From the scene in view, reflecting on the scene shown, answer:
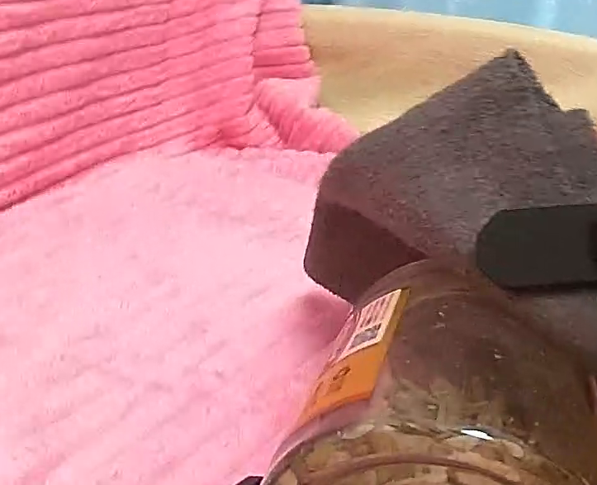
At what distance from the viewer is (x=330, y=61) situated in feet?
2.042

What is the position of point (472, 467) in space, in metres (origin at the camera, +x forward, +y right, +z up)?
(0.107, 0.030, -0.040)

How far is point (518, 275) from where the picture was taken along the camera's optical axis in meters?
0.145

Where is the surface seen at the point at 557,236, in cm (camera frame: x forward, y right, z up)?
(14.3, 6.0, 0.2)

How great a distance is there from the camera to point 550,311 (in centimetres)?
14.3

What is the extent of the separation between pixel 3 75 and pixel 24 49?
24mm

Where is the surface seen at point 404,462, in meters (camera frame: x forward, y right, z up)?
(0.111, 0.018, -0.039)

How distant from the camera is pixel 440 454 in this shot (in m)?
0.108

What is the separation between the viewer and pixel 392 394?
0.122m

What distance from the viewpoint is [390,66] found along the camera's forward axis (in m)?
0.599

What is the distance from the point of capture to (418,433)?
0.110m

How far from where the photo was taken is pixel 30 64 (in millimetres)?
405

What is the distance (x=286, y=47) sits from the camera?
59.8 cm
